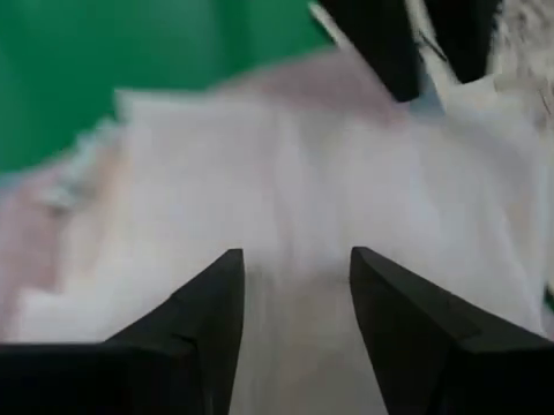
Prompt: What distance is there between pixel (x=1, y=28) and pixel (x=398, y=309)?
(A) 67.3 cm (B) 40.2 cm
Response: B

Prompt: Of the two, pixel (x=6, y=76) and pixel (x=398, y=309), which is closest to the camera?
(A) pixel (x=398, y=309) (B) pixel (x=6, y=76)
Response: A

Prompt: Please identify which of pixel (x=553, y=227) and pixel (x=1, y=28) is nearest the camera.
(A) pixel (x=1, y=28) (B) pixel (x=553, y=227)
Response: B

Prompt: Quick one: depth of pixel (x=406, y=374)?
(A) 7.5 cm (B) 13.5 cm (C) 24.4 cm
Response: A

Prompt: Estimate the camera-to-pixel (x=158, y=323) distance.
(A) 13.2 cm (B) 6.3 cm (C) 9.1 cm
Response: B

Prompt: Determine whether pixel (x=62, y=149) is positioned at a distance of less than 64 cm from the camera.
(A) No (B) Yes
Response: B

